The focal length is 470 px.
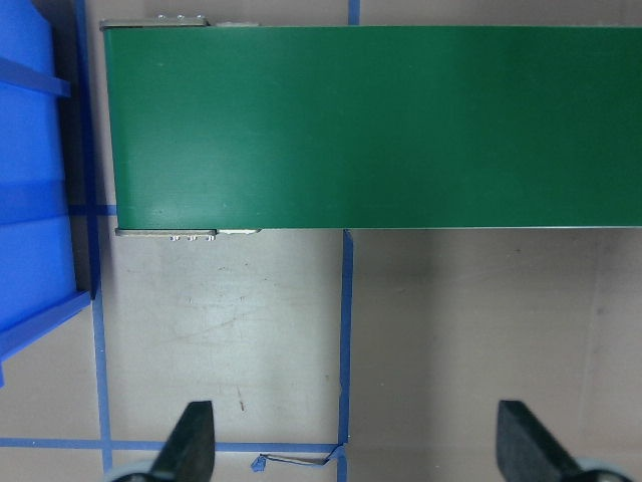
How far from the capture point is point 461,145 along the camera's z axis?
360 mm

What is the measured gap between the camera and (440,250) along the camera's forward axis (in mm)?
442

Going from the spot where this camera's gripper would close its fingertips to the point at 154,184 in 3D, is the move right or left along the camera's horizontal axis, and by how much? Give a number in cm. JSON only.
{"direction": "left", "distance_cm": 14.4}

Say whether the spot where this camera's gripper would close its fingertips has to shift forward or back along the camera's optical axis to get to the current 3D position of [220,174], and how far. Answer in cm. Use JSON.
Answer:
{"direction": "forward", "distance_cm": 20.2}

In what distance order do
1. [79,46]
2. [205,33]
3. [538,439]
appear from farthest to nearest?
[79,46]
[205,33]
[538,439]

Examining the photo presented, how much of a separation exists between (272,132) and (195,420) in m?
0.265

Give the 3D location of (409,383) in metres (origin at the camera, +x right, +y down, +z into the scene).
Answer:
(0.086, 0.139, 0.463)

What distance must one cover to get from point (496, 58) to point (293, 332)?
0.296 meters

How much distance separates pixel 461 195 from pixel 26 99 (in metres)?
0.351

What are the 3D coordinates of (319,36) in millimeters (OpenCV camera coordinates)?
(-3, -153, 345)

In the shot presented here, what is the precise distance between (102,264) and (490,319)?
1.234ft

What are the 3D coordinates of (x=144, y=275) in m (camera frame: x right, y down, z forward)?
(-0.171, 0.031, 0.445)

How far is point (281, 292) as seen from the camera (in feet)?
1.470

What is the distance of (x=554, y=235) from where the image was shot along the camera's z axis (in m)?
0.439

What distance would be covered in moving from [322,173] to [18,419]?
1.313ft

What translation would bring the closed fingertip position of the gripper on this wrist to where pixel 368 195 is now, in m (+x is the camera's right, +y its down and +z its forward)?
(0.023, -0.095, 0.205)

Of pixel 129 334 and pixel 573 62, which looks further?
pixel 129 334

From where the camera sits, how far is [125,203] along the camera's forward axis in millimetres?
365

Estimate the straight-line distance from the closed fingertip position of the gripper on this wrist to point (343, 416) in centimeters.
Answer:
33.0

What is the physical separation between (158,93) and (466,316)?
1.106ft

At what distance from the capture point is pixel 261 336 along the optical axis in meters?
0.455

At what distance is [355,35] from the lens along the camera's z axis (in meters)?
0.346

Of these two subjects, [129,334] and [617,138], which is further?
[129,334]

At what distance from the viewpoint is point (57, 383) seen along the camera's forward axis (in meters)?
0.462

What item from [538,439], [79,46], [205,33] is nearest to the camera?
[538,439]

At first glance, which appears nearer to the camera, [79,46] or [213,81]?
[213,81]

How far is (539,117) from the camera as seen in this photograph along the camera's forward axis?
358 mm
